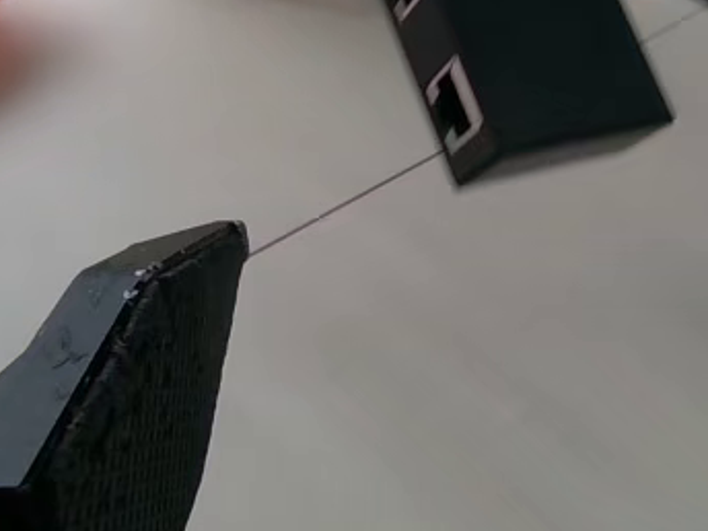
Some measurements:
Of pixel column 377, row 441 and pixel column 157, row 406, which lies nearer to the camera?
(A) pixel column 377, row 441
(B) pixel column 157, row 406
B
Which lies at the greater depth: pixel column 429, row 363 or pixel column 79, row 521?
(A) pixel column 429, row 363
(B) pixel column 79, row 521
A
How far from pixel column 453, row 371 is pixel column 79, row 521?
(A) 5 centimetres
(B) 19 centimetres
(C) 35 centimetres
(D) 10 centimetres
B
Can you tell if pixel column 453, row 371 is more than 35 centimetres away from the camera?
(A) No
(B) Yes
A
